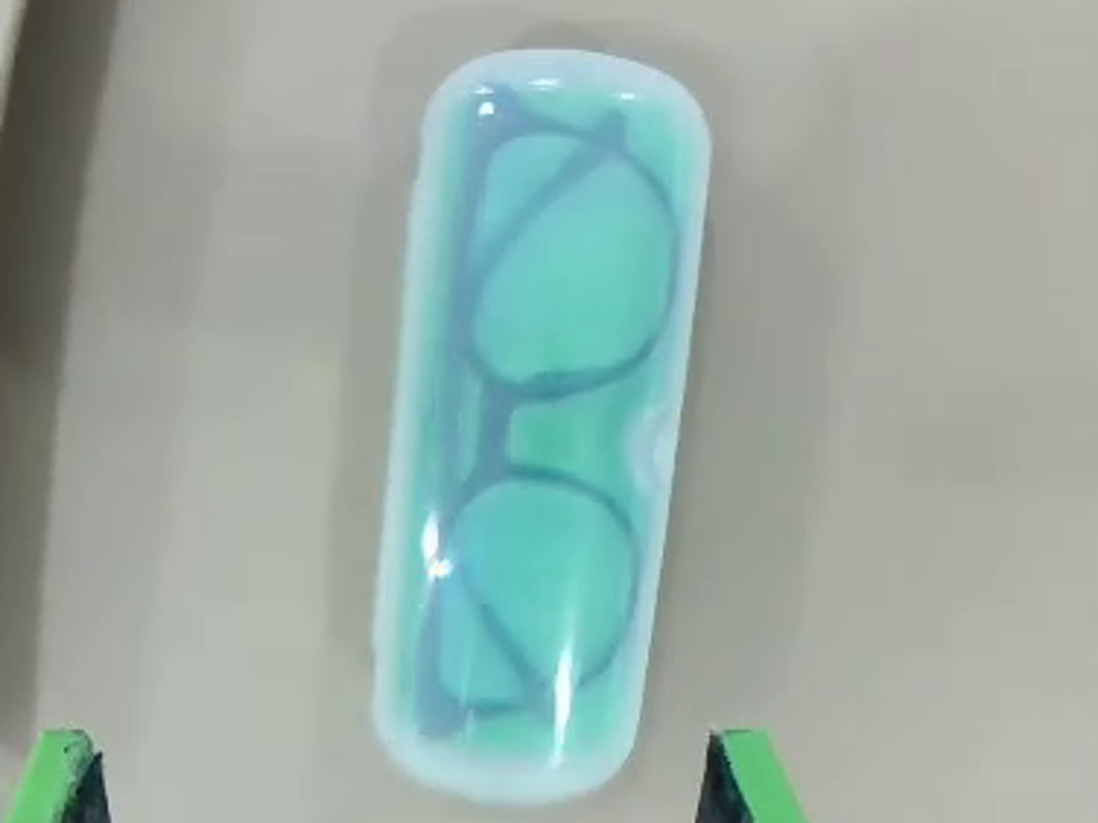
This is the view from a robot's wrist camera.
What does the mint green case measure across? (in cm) 6.1 cm
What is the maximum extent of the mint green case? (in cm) 16.8 cm
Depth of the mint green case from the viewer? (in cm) 21.0 cm
